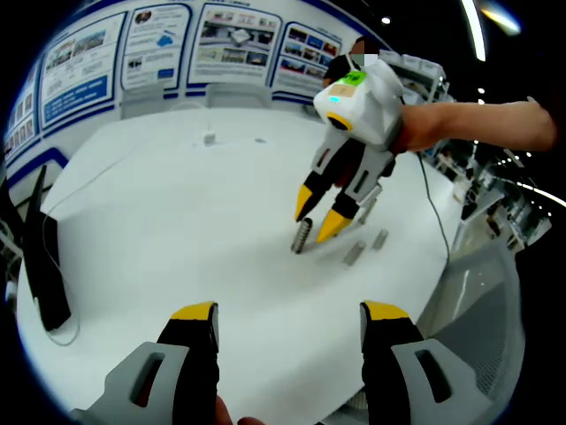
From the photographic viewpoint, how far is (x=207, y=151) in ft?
1.412

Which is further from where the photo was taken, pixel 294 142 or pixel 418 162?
pixel 418 162

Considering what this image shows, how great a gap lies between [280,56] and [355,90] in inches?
94.63

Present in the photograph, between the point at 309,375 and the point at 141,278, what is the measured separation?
0.217 m

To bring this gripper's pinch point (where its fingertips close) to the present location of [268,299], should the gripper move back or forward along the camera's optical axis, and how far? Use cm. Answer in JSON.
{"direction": "forward", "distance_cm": 8.1}

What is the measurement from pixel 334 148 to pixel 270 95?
109.7cm

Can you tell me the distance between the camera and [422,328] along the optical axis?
25.2 cm

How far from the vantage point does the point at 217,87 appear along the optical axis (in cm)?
82.5

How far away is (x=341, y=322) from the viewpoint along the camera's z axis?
190mm

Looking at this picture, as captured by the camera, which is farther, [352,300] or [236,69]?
[236,69]

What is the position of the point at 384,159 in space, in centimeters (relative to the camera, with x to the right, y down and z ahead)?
(9.7, -5.6, 16.1)

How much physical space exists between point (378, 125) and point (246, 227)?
21.7 cm

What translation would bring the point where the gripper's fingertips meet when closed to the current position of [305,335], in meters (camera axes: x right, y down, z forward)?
(0.018, 0.068, 0.057)

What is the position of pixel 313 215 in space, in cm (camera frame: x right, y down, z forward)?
(4.9, -0.2, 32.9)

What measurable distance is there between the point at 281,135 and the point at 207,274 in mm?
585

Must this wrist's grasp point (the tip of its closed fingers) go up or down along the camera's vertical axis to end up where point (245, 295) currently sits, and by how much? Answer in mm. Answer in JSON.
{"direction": "down", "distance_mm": 29}

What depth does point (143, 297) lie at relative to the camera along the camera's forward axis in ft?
0.498

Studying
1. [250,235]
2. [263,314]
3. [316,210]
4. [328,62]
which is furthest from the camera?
[328,62]

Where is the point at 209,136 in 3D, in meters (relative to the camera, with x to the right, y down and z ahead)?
(-0.201, -0.210, 0.432)

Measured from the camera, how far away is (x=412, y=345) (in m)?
0.049

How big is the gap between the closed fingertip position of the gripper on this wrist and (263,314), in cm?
8.6

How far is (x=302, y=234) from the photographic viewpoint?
23.1 cm

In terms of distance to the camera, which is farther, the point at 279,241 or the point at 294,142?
the point at 294,142

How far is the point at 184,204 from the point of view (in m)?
0.275

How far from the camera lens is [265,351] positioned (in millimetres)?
151

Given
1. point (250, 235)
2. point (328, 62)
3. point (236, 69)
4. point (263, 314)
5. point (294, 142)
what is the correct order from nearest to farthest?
point (263, 314) < point (250, 235) < point (294, 142) < point (236, 69) < point (328, 62)

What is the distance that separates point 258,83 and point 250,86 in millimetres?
1211
